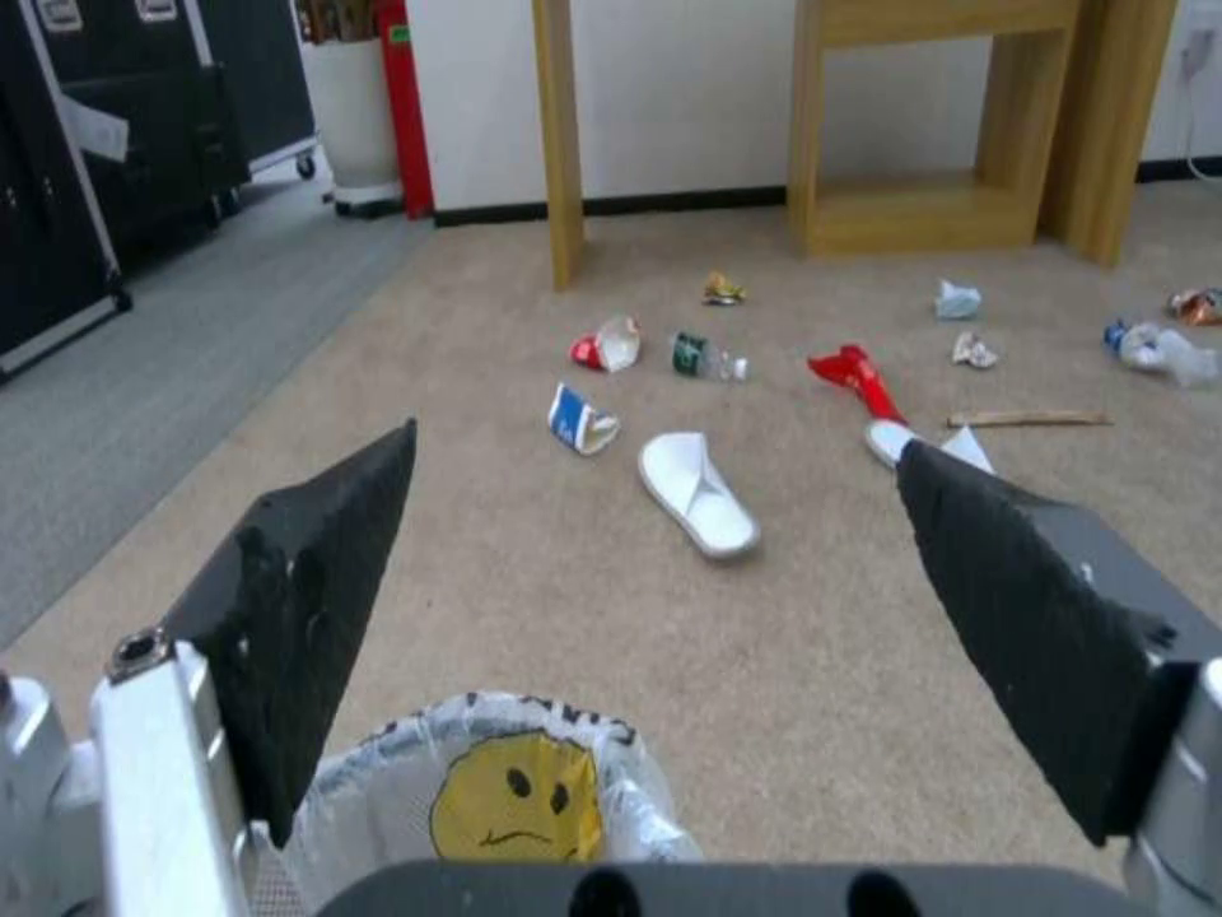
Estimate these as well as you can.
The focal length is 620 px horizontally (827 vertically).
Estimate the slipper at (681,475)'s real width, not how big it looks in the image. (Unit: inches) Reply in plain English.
About 3.5 inches.
